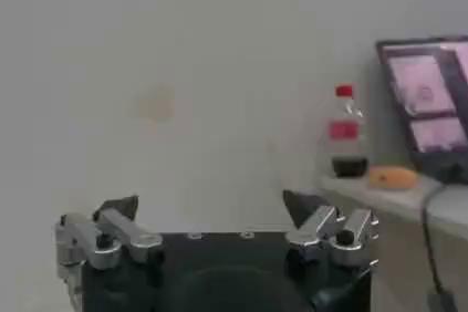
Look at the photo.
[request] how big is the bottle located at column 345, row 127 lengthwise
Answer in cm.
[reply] Around 17 cm long.
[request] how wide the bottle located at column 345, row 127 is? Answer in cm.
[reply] 6 cm wide.
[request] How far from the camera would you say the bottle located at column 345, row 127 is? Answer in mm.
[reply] It's about 647 mm away.
